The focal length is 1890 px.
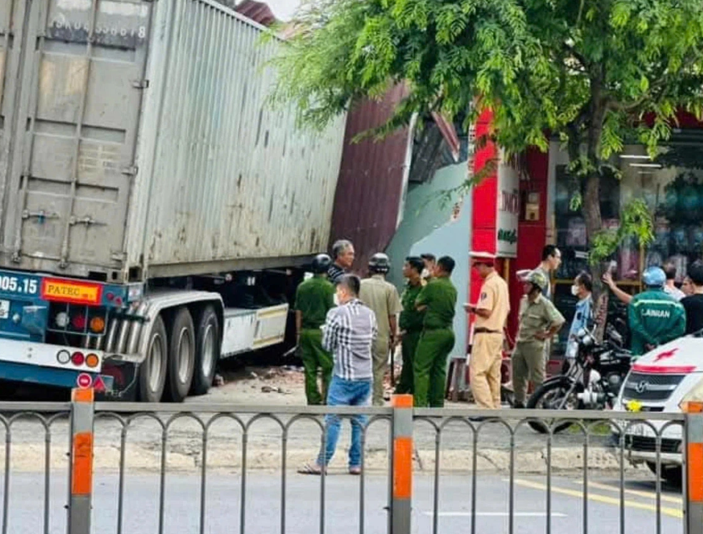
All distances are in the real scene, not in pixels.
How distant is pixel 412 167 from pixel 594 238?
366 inches

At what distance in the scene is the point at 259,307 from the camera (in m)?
24.1

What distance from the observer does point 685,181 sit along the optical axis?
76.3ft

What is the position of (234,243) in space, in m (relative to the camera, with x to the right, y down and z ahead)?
(-1.31, -0.26, 21.09)

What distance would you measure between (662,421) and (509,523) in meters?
1.06

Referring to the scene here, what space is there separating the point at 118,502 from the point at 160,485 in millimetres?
248

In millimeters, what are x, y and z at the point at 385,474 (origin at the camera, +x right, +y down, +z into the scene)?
(242, 1493, 13647)

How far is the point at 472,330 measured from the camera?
64.0ft

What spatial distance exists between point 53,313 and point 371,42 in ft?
12.2

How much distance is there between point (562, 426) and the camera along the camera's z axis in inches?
458

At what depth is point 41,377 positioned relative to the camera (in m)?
16.9

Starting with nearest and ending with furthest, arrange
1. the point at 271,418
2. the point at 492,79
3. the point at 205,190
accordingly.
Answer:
1. the point at 271,418
2. the point at 492,79
3. the point at 205,190

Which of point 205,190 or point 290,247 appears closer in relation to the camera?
point 205,190

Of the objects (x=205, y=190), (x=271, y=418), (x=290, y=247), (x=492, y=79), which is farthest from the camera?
(x=290, y=247)

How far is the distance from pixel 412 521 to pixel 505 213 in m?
10.9

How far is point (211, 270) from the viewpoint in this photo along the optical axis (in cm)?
2060

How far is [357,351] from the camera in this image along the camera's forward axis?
13890mm

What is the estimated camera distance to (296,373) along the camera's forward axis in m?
25.6

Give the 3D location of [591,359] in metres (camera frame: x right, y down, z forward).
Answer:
(2.19, 0.84, 17.23)

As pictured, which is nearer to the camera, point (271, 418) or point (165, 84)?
point (271, 418)

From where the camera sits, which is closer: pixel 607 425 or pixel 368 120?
pixel 607 425

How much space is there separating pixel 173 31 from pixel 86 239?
2.12m

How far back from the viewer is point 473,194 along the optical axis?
2169cm
